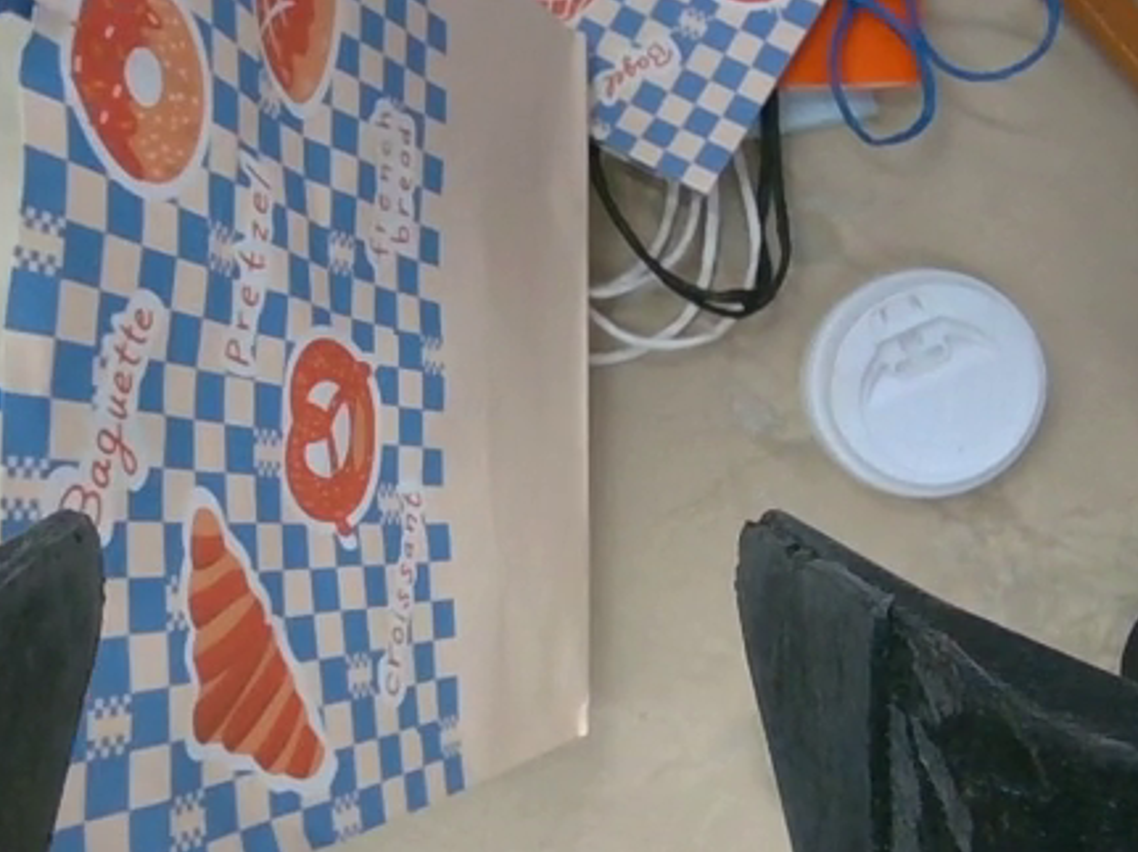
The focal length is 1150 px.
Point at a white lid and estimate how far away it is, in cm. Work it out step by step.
Pixel: (925, 365)
Endpoints: (803, 383), (1044, 383)
Size in the image = 1044 − 803 = 241 px
True size ≈ 8.8 cm
Distance = focal length × true size / size in the image = 1150 × 8.8 / 241 = 42.0 cm
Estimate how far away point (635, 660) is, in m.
0.473
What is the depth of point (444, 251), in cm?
36.2
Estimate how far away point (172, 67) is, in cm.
25.3
